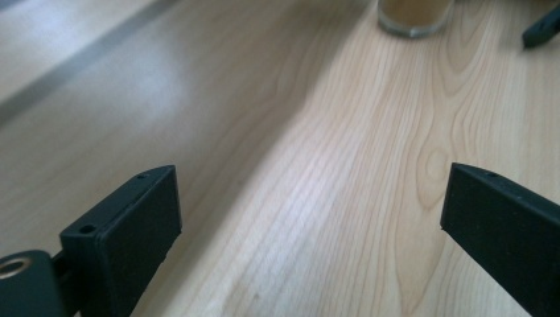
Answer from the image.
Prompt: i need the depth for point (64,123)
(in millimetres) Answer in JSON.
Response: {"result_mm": 182}

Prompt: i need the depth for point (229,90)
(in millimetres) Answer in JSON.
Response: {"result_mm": 195}

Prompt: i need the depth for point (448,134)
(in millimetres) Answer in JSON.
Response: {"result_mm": 166}

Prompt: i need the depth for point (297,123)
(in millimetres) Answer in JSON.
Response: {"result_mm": 176}

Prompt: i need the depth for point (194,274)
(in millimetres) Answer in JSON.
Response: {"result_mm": 127}

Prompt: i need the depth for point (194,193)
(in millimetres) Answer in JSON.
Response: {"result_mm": 150}

